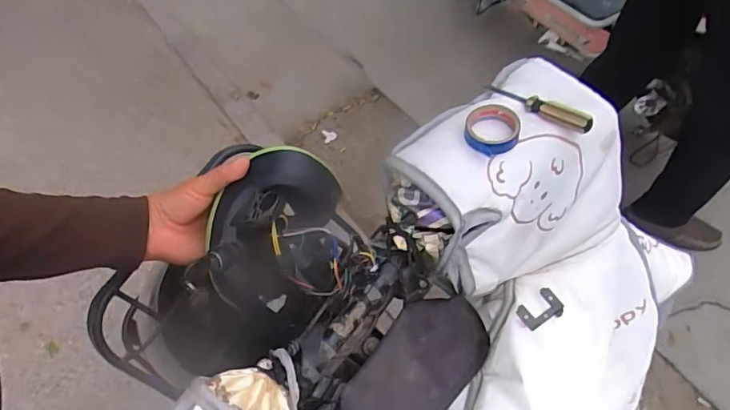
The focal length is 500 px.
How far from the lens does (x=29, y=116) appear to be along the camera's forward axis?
5.777 feet

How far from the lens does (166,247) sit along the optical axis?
1.554ft

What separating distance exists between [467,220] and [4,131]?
195.4cm

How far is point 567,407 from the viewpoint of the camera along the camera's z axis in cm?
52.3

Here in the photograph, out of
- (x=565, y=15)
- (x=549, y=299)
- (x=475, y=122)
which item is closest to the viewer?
(x=475, y=122)

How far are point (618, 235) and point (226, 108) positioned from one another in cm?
152.0

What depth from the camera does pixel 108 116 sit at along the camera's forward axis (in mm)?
1699

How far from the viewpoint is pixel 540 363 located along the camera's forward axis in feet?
1.747

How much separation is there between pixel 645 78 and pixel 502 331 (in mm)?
1201

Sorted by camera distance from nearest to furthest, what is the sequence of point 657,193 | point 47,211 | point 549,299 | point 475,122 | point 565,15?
1. point 47,211
2. point 475,122
3. point 549,299
4. point 657,193
5. point 565,15

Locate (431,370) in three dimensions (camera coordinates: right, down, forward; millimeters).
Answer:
(70, 175, 534)

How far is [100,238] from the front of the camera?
1.423 feet

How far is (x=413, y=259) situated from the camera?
506mm

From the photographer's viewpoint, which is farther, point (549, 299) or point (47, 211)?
point (549, 299)

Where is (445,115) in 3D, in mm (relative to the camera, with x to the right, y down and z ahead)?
(82, -91, 512)

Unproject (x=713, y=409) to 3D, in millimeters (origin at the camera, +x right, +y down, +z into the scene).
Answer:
(842, 494, 1215)

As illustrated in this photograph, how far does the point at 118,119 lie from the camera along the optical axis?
1701 mm

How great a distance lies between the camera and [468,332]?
522mm

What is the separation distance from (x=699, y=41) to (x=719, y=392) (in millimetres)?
857

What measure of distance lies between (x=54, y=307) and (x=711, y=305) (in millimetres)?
1782

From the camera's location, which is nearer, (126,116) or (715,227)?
(715,227)

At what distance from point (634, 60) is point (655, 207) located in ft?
1.339

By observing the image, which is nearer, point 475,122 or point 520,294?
point 475,122
